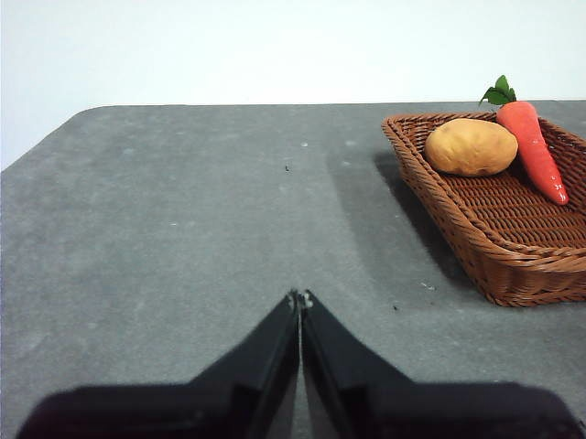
how much further back is the surface at <102, 56> compared to the wicker basket located at <513, 265>
Roughly is fine. Answer: ~17in.
I want to know how far the wicker basket located at <513, 265> is from the surface at <538, 112>. Roughly is fine. Answer: ~23in.
Where along the depth axis is the surface at <566, 249>, counting from the camera? Roughly is fine. Answer: ~10in.
